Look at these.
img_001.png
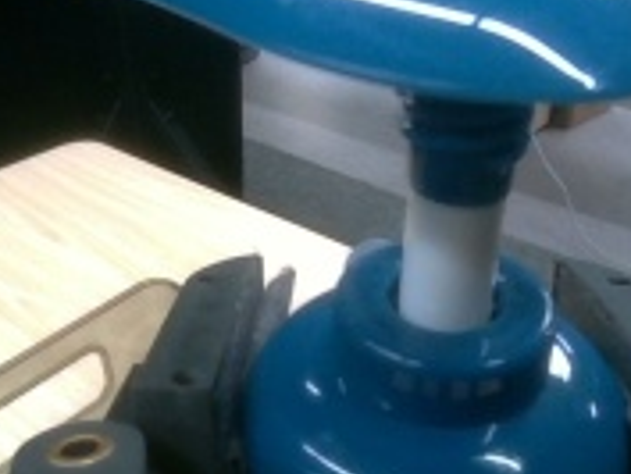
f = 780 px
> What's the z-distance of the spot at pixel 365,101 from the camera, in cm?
Around 241 cm
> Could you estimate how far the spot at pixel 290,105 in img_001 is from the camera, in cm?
Around 240 cm
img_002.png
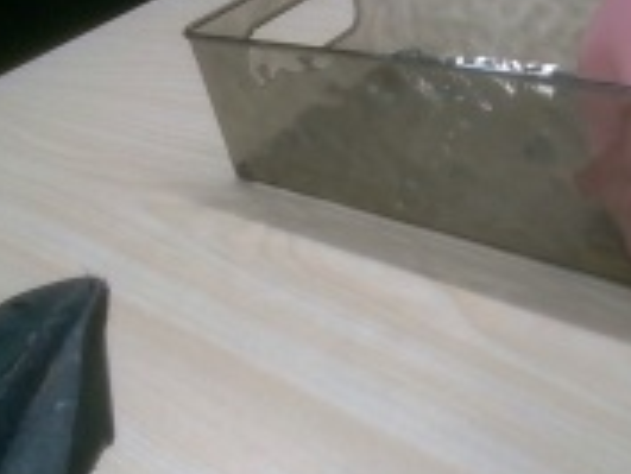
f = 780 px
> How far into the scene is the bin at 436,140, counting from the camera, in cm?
Around 28 cm
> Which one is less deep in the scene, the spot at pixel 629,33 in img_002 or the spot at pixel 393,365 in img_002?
The spot at pixel 629,33 in img_002
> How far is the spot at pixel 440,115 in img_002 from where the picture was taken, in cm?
Around 27 cm
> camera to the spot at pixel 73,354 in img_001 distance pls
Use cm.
Around 32 cm
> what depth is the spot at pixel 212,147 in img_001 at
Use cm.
Around 149 cm
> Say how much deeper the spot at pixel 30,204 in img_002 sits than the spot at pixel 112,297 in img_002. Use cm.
Around 9 cm
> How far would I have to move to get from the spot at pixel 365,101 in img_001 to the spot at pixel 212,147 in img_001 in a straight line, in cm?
Around 101 cm
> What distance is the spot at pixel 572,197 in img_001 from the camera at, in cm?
Around 192 cm
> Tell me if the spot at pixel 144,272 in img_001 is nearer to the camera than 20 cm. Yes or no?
No
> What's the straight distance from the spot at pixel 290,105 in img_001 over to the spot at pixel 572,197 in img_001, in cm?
Around 92 cm
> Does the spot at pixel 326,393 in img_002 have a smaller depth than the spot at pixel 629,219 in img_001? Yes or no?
Yes
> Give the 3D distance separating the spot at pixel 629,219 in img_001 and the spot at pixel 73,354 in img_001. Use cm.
Around 174 cm
